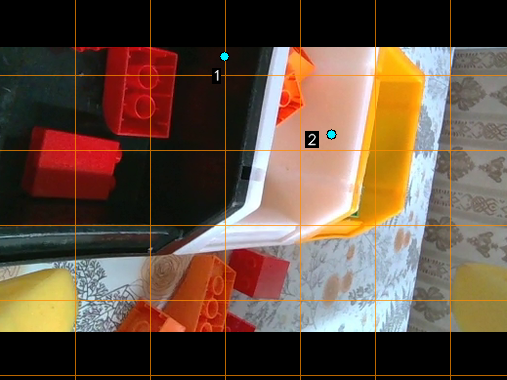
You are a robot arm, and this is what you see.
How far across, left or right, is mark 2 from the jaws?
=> 5.5 centimetres right
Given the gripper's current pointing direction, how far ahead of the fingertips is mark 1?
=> 13.6 centimetres
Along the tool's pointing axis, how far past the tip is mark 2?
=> 19.8 centimetres
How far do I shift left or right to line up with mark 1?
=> 2.0 centimetres left
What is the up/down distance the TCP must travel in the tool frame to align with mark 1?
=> 2.5 centimetres up
